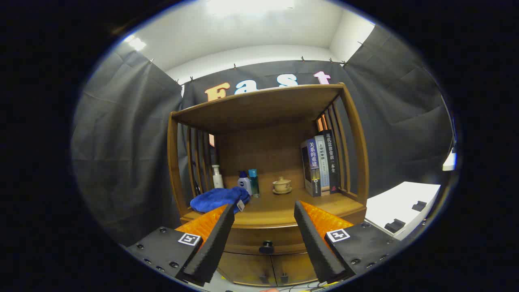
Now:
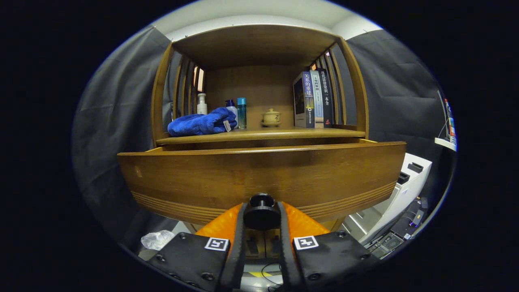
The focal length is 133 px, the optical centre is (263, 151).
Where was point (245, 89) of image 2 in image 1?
[255, 155]
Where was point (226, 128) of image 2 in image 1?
[239, 208]
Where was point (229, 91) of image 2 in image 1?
[241, 158]
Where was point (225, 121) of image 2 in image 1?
[239, 201]
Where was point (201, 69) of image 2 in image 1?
[210, 135]
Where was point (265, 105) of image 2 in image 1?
[276, 170]
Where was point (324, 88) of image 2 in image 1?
[330, 155]
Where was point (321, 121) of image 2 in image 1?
[327, 189]
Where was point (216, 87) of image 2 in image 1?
[228, 154]
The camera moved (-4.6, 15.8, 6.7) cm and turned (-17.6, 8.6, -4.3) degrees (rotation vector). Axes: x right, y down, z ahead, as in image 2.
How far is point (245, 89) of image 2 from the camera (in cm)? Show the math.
In image 1: (255, 155)
Lens distortion: too large to triangulate
Estimated depth ~ 58.2 cm
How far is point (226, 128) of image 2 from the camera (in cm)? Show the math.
In image 1: (239, 208)
Lens distortion: too large to triangulate
Estimated depth ~ 36.2 cm
